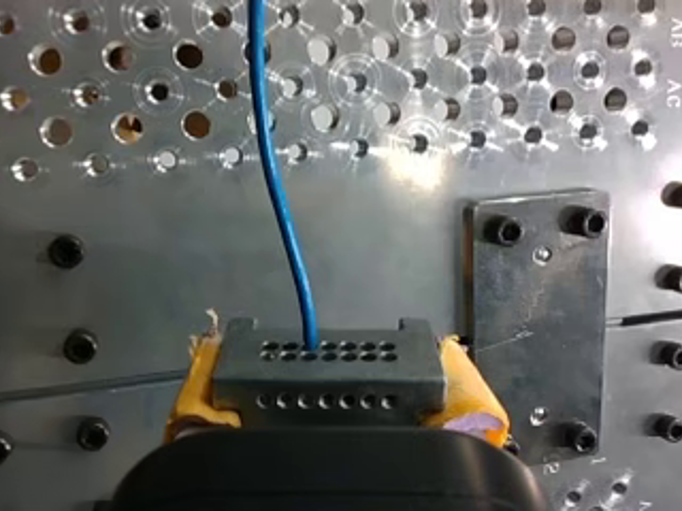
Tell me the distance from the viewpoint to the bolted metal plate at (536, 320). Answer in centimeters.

22.7 cm

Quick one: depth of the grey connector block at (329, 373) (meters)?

0.110 m

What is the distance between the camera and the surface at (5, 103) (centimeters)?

18.1 cm

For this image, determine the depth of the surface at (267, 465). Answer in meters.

0.076 m

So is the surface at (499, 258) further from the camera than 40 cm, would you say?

no

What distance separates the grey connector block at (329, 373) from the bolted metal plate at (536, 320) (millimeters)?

137 mm

